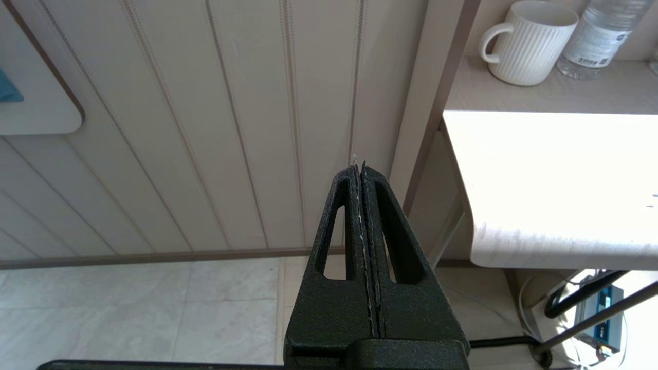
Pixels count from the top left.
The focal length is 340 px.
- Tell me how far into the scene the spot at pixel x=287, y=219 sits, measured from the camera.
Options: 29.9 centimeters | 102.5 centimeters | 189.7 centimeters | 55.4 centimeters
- 102.5 centimeters
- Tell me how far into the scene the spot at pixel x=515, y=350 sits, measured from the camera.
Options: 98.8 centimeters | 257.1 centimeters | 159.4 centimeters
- 98.8 centimeters
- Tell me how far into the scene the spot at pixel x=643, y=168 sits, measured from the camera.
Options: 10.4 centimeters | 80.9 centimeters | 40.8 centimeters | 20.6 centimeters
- 40.8 centimeters
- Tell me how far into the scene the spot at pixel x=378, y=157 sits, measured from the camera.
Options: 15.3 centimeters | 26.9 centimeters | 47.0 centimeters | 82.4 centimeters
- 82.4 centimeters
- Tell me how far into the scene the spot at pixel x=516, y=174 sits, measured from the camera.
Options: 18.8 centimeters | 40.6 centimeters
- 40.6 centimeters
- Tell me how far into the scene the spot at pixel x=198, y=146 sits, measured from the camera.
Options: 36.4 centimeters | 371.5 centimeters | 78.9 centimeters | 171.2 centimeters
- 78.9 centimeters
